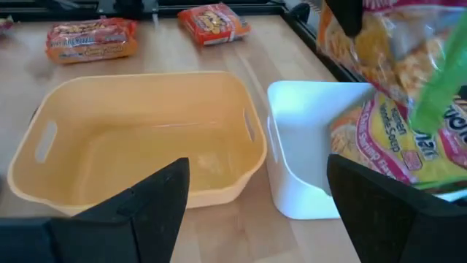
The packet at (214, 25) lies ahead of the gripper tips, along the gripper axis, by 16.5 inches.
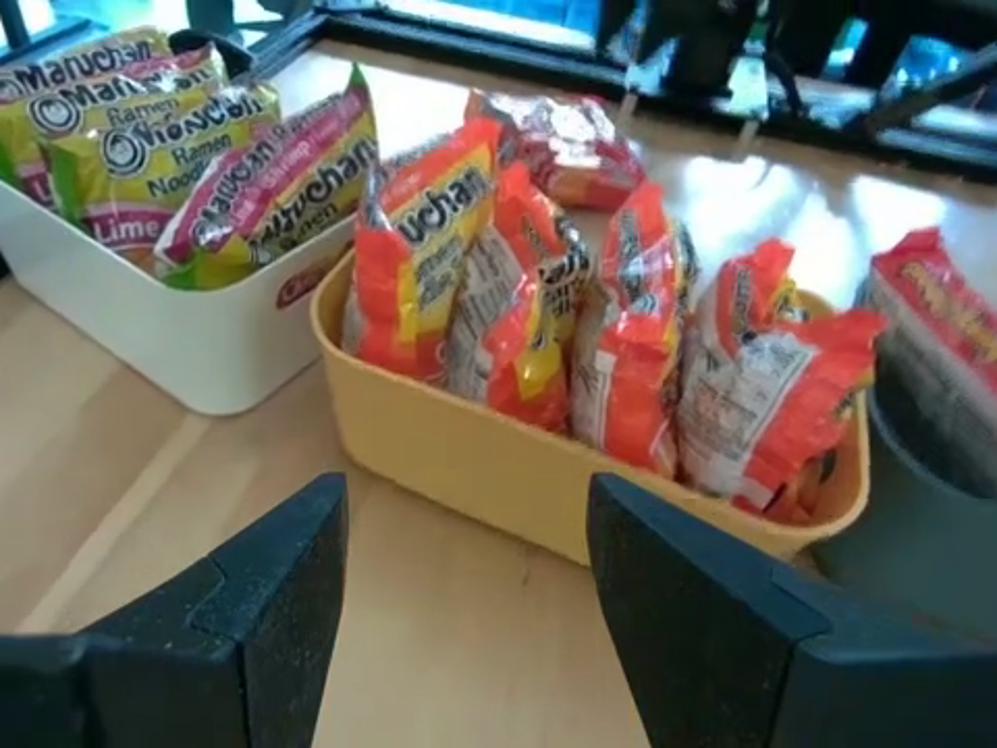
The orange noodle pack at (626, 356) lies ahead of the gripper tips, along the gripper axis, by 4.0 inches.
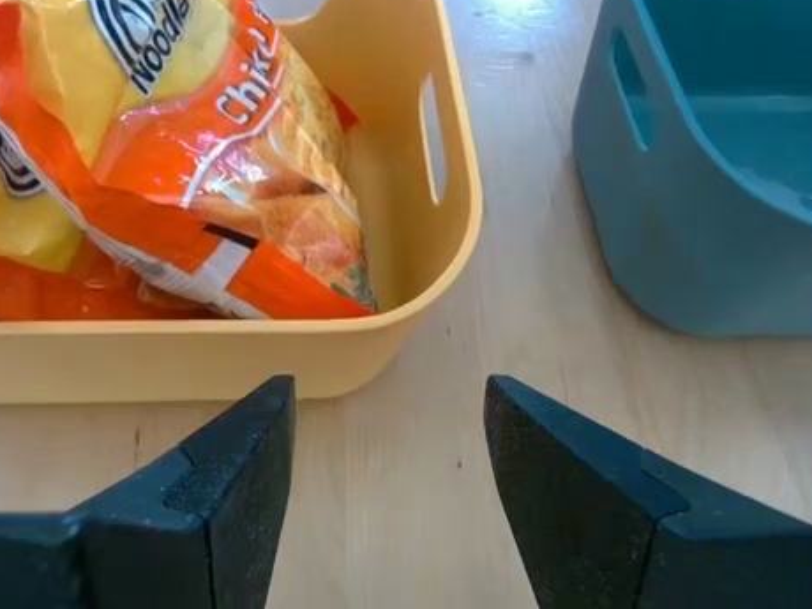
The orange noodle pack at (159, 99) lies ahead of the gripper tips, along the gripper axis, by 1.3 inches.
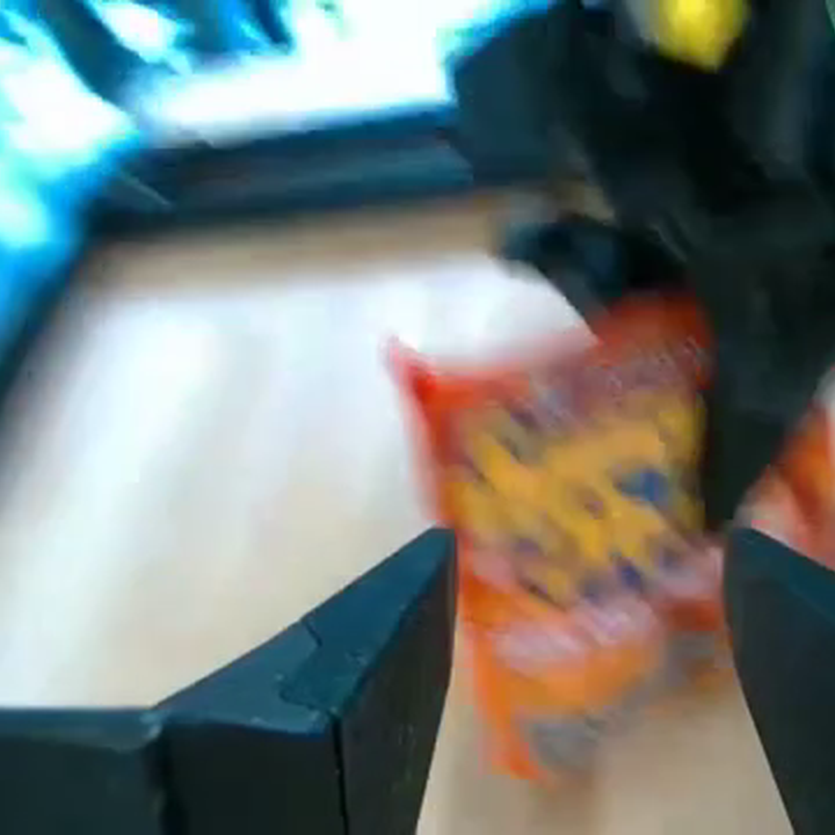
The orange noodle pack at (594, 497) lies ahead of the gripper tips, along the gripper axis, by 2.6 inches.
